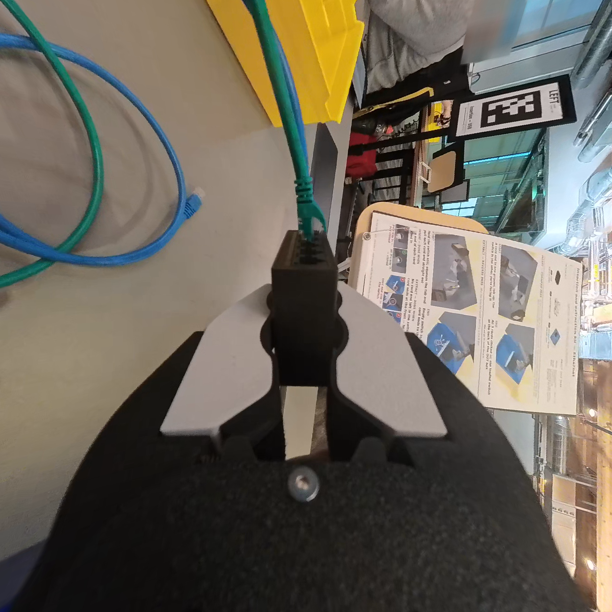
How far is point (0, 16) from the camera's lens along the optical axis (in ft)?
0.488

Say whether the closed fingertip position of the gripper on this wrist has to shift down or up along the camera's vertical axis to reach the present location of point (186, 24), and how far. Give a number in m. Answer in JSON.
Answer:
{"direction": "up", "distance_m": 0.265}

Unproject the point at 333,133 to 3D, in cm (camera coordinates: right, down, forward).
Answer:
(6.3, -39.6, 59.0)

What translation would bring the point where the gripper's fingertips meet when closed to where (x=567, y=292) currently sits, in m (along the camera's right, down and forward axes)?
(0.480, -0.015, 0.327)

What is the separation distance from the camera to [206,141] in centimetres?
28.1

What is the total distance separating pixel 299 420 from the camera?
53.9 centimetres

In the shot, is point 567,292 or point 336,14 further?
point 567,292

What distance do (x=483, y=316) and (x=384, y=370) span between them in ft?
1.415

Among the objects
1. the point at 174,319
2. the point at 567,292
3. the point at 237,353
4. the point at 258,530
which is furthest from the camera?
the point at 567,292

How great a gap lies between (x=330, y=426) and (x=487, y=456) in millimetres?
40

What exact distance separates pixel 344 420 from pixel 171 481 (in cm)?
4.3

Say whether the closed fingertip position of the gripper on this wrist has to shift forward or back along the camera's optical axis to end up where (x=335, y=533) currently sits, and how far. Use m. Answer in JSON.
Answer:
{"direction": "back", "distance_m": 0.100}

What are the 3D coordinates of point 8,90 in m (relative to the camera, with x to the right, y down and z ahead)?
(-0.178, -0.129, 0.153)

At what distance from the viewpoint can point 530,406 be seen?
1.387ft

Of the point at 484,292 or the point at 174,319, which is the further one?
the point at 484,292

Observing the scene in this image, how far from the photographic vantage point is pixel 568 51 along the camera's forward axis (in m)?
4.172

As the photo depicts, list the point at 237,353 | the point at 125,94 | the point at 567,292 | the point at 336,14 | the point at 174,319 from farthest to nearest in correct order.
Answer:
1. the point at 567,292
2. the point at 336,14
3. the point at 174,319
4. the point at 125,94
5. the point at 237,353

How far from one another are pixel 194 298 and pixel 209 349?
21.9 centimetres

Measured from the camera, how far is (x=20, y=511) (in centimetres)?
17.0

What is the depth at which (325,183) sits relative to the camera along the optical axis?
0.571 metres

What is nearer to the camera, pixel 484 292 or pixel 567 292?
pixel 484 292

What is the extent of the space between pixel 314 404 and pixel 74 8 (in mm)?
631

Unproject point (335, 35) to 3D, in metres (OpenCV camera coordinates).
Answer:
(0.047, -0.432, 0.410)

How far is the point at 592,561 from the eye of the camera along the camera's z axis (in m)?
3.597

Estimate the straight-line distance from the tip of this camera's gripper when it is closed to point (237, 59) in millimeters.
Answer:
346

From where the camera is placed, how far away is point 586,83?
413.1 cm

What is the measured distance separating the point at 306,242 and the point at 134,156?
20.4 cm
